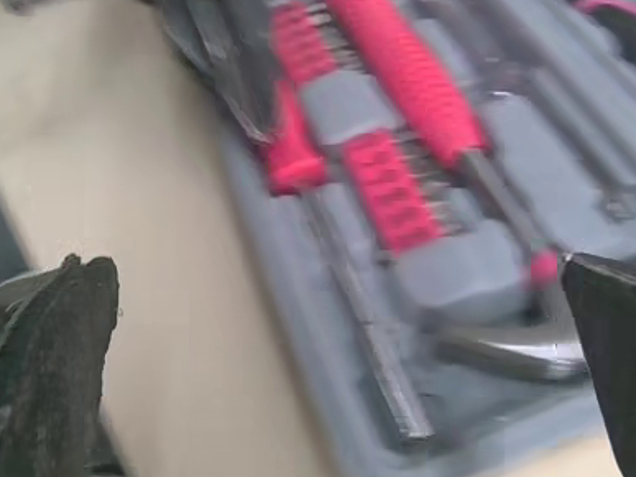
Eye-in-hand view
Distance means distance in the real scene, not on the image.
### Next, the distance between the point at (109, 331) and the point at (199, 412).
roughly 9.6 centimeters

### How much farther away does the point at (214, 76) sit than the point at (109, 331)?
roughly 10.9 centimeters

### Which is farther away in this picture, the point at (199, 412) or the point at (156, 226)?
the point at (156, 226)

